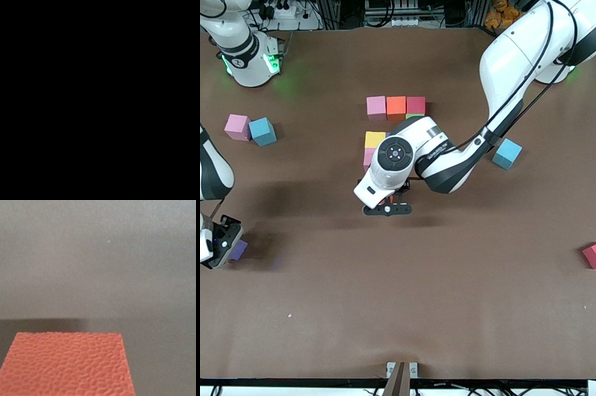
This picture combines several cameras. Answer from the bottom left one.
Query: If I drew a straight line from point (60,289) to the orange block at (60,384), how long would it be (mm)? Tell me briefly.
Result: Point (60,289) and the orange block at (60,384) sit about 91 millimeters from each other.
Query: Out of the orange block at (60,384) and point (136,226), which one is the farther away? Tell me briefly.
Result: Depth comparison of the orange block at (60,384) and point (136,226): the farther is point (136,226).
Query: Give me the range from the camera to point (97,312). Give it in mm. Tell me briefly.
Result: Seen from the camera, point (97,312) lies at a depth of 211 millimeters.
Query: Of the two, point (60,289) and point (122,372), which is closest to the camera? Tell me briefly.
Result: Of point (60,289) and point (122,372), the camera is closer to point (122,372).
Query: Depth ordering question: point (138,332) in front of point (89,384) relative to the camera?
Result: no
